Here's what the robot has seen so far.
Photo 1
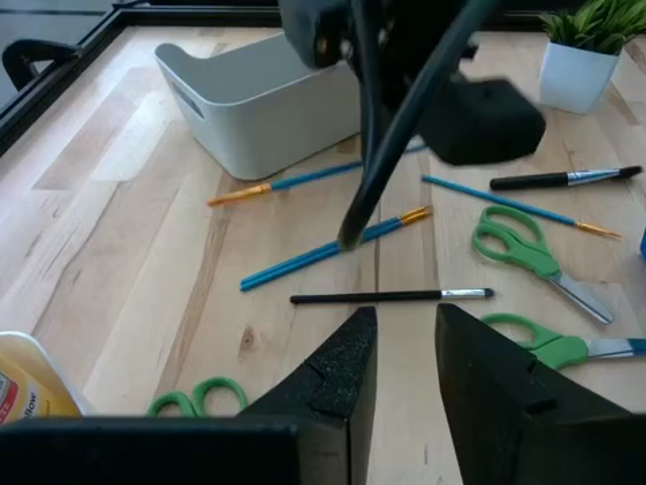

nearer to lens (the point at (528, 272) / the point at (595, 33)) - The point at (528, 272)
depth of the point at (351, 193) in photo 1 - 37.6 cm
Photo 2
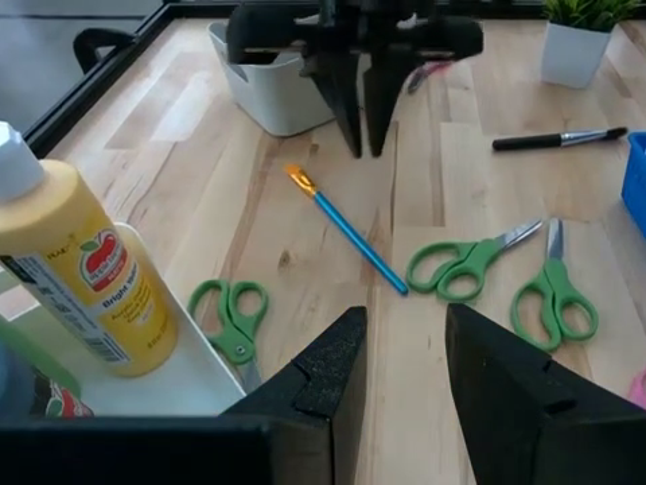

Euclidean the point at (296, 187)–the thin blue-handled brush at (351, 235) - 8.4 cm
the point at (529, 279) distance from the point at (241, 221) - 23.8 cm
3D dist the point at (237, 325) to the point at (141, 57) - 48.0 cm
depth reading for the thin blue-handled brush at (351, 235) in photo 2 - 35.3 cm
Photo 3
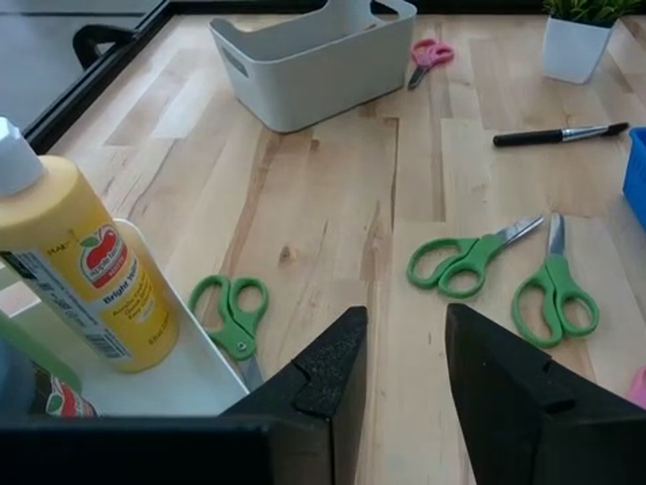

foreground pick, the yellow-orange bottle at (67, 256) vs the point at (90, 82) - The yellow-orange bottle at (67, 256)
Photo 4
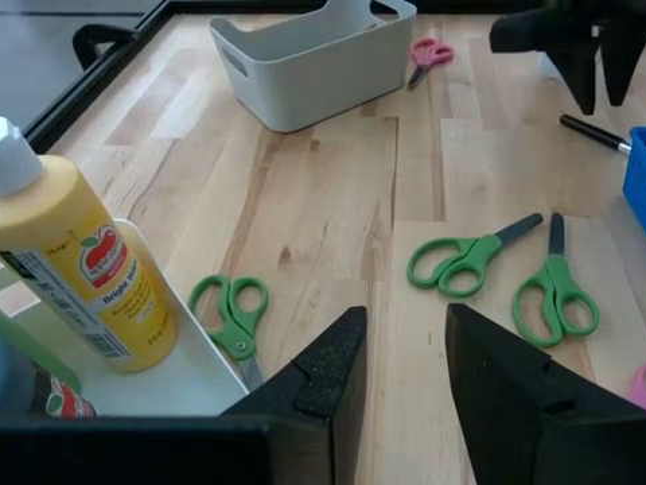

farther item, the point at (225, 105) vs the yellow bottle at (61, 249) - The point at (225, 105)
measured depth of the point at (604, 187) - 36.2 cm
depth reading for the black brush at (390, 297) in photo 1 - 29.8 cm
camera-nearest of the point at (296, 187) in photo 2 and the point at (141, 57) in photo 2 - The point at (296, 187) in photo 2
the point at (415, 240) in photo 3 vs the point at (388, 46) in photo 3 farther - The point at (388, 46) in photo 3
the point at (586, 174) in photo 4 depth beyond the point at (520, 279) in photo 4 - 6.8 cm
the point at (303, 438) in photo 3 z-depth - 4.5 cm
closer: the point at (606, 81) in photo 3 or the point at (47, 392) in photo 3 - The point at (47, 392) in photo 3
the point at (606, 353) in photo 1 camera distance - 25.3 cm
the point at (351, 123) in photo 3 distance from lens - 46.3 cm
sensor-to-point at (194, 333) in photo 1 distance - 29.6 cm
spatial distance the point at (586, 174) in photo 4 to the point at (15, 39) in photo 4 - 363.5 cm
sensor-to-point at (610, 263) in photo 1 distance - 30.5 cm
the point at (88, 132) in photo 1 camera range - 46.4 cm
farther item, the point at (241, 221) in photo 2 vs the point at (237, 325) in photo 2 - The point at (241, 221) in photo 2
